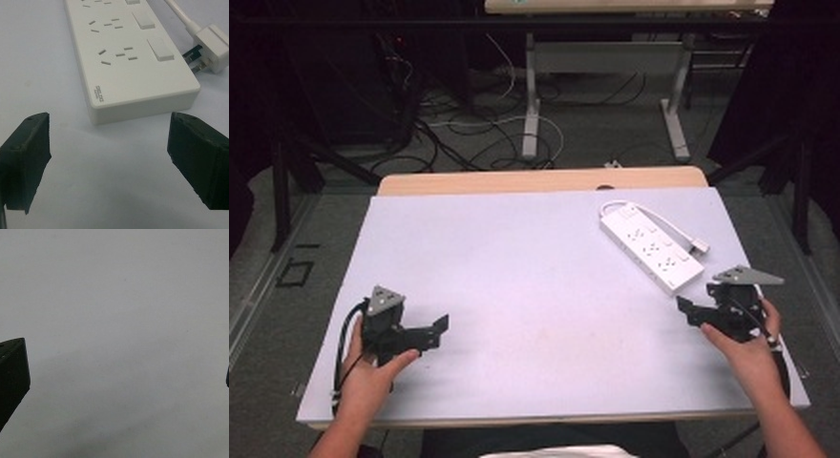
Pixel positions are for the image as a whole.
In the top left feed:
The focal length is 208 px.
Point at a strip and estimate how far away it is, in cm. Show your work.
Location: (132, 61)
Opposite edges: (79, 65), (174, 43)
Span in the image = sqrt((174 - 79)^2 + (65 - 43)^2) = 98 px
True span ≈ 8.6 cm
Distance = focal length * true span / span in the image = 208 * 8.6 / 98 = 18.3 cm
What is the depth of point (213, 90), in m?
0.18
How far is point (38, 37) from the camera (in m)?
0.23
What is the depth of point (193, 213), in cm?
13.0
